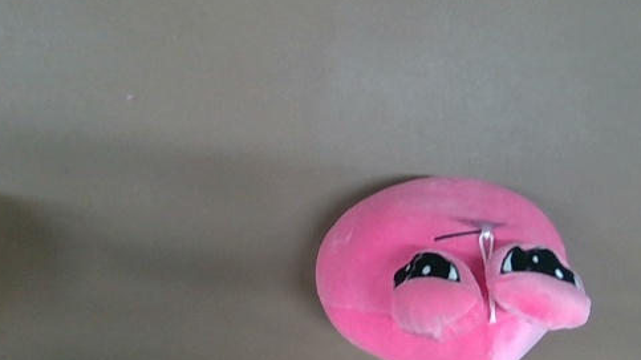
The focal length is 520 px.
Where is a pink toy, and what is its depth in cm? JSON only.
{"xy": [445, 274], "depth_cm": 28.3}
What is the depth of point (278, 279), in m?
0.46
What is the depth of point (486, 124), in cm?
43.2
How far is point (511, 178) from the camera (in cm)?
44.4
